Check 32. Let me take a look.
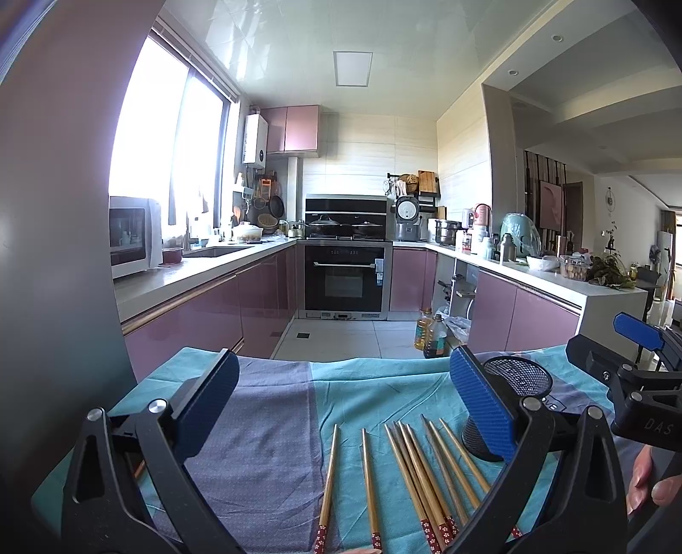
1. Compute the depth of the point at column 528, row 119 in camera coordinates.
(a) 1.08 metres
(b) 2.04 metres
(b)
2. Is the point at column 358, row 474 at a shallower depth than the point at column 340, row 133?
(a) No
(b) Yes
(b)
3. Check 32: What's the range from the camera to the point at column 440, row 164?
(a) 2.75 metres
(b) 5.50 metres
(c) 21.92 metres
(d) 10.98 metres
(a)
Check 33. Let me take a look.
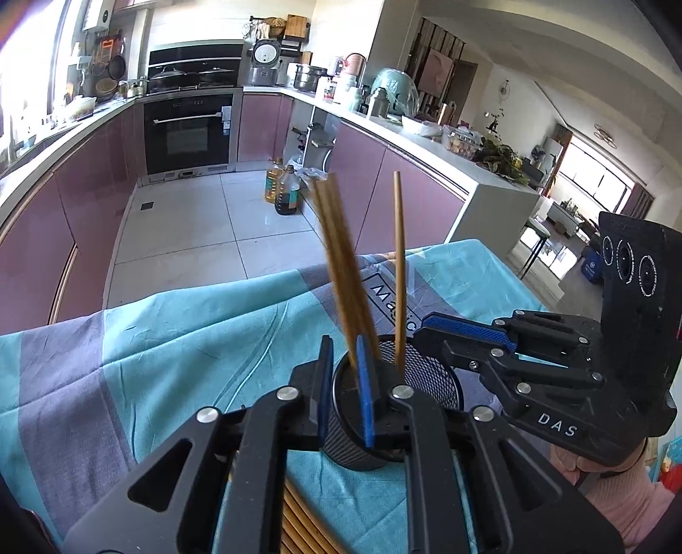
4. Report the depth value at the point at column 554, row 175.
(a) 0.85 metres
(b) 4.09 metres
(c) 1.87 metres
(b)
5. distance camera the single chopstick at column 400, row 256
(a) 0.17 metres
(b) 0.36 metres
(a)
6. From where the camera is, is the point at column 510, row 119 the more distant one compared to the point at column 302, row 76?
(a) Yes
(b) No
(a)
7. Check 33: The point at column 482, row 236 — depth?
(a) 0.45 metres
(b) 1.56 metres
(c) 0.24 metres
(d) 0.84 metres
(d)
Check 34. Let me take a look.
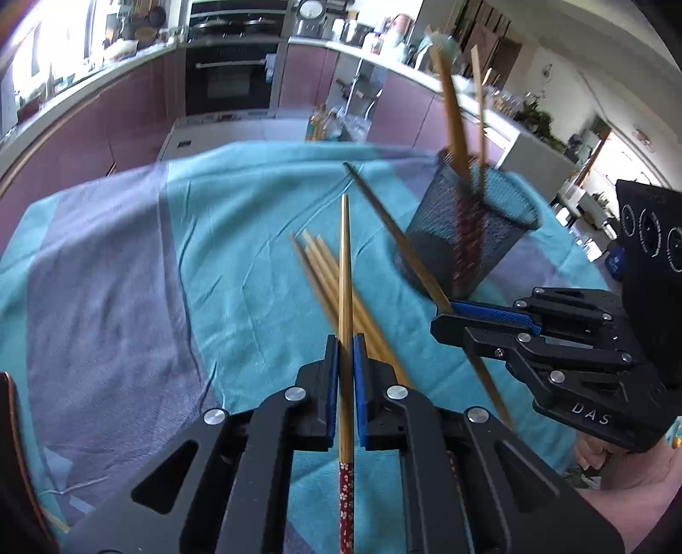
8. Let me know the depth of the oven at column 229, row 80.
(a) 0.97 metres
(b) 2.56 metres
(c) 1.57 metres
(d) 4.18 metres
(c)
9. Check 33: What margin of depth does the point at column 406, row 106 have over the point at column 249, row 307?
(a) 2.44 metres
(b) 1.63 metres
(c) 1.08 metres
(c)
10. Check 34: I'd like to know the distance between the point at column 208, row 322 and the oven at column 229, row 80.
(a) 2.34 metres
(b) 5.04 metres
(a)
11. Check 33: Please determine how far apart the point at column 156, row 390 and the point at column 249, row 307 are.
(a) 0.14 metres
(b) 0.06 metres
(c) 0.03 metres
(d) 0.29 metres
(a)
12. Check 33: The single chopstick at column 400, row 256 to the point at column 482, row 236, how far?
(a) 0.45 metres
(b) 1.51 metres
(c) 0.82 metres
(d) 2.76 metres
(c)
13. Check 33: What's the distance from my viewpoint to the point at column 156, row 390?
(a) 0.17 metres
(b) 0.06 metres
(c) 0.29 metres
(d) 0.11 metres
(a)
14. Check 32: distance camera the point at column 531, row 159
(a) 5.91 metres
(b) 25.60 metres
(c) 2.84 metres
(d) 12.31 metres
(c)
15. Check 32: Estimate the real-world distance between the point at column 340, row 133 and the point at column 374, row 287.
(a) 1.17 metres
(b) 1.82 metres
(b)
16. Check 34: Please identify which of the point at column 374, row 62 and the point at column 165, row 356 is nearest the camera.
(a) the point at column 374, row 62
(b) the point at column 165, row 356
(b)
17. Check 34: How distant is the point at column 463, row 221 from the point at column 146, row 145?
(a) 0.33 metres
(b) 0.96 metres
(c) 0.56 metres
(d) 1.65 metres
(d)
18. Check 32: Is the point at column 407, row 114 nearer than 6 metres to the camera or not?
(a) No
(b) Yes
(b)
